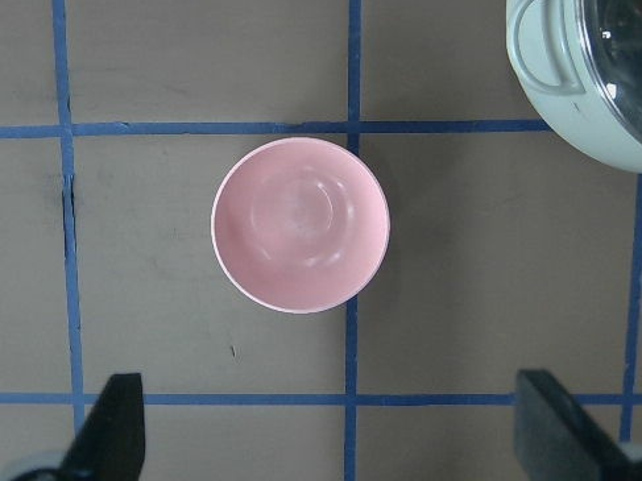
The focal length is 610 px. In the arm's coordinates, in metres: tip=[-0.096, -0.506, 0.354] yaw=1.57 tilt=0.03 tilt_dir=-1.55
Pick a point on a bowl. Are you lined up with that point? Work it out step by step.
Bowl: pixel (298, 224)
Where the gripper would land: (305, 191)
Gap right in the picture ≈ -0.006 m
Gap up in the picture ≈ -0.028 m
Picture right, in the arm's axes = (cos(yaw), sin(yaw)) = (cos(1.57), sin(1.57)) = (0.001, 1.000)
Picture up, in the arm's axes = (-sin(yaw), cos(yaw)) = (-1.000, 0.001)
Move = gap right × picture right + gap up × picture up = -0.006 × (0.001, 1.000) + (-0.028) × (-1.000, 0.001) = (0.028, -0.006) m
Goal = tip + move = (-0.096, -0.506) + (0.028, -0.006) = (-0.068, -0.512) m
Length of the move = √(0.028² + (-0.006)²) = 0.029 m
Lined up (within 0.02 m)? 0.029 ≥ 0.02, so no
